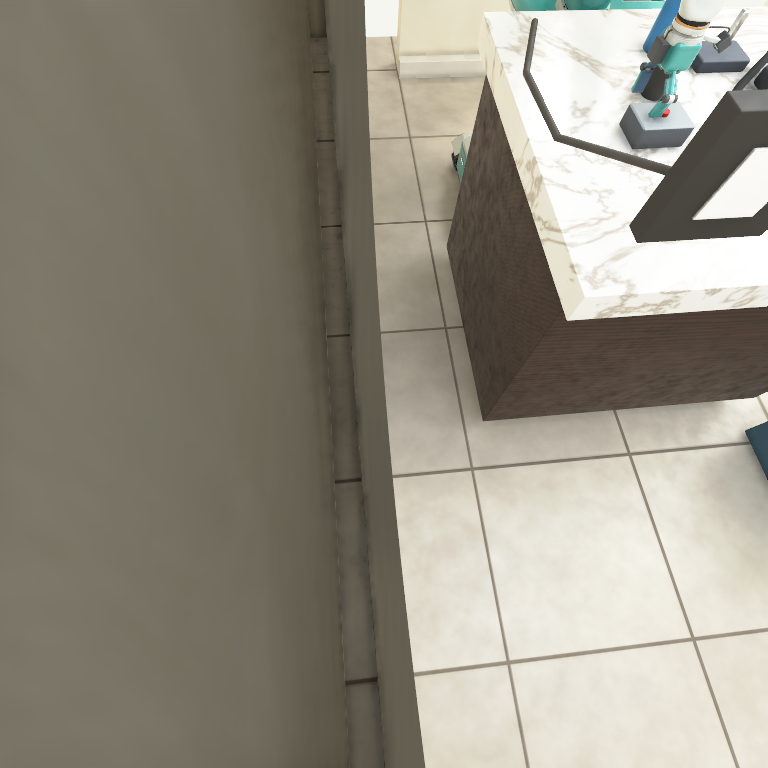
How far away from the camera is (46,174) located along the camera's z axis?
0.479 ft

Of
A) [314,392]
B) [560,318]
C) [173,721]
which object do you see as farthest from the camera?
[314,392]

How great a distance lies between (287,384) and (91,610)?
0.494 metres

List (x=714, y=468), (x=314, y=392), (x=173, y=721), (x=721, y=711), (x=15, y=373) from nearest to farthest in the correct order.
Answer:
(x=15, y=373) → (x=173, y=721) → (x=314, y=392) → (x=721, y=711) → (x=714, y=468)

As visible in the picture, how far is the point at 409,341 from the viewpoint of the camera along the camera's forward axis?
177.2cm

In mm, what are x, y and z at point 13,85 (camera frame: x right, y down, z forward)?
(-116, -93, 134)

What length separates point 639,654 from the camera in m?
1.330

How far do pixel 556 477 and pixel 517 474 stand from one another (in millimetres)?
142

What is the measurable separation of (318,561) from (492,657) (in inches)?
31.98

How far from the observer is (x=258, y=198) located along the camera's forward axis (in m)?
0.525

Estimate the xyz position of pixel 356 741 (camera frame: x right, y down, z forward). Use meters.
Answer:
(-0.078, 1.017, 1.220)

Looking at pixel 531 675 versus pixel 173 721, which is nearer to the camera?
pixel 173 721

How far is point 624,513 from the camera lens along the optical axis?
1508 millimetres

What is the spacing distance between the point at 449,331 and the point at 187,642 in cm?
165.5

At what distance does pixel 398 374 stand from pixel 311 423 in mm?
817

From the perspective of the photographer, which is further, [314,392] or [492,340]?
[492,340]

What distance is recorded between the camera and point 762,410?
1690 mm

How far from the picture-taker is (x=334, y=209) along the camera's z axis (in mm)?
2066

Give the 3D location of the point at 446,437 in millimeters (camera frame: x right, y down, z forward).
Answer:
(234, 200, 1604)

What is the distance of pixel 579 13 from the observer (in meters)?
1.185

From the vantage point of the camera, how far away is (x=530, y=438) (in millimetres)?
1613

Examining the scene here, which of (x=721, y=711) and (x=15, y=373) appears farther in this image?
(x=721, y=711)

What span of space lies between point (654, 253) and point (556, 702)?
4.188 feet
